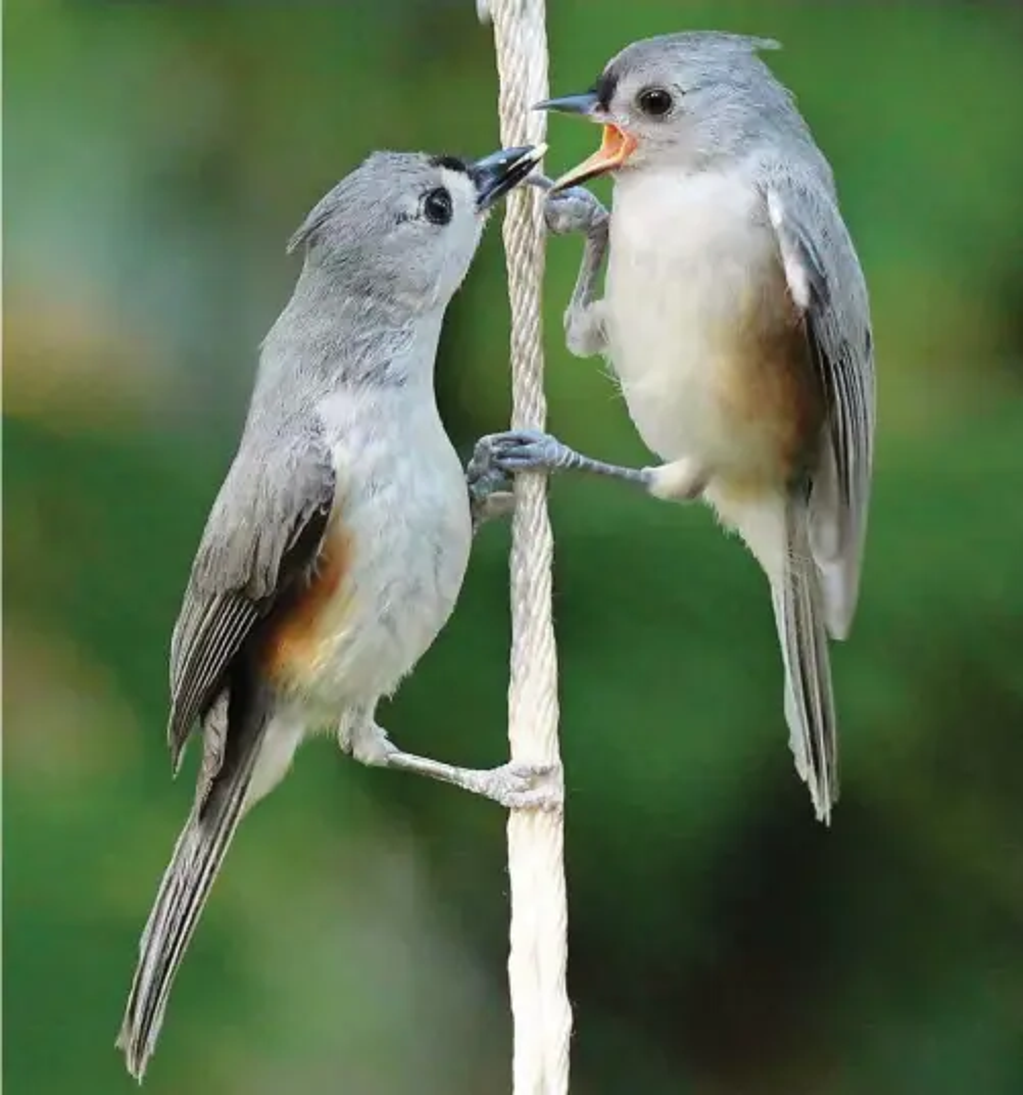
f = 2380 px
Looking at the gray bird located at column 331, row 532, how wide is it?

40 millimetres.

What is the longest measurement of the gray bird located at column 331, row 532?

151 millimetres.

distance camera the gray bird located at column 331, row 532

373 millimetres.

camera to the bird with open beak located at column 725, row 334 distance pls

378 millimetres.

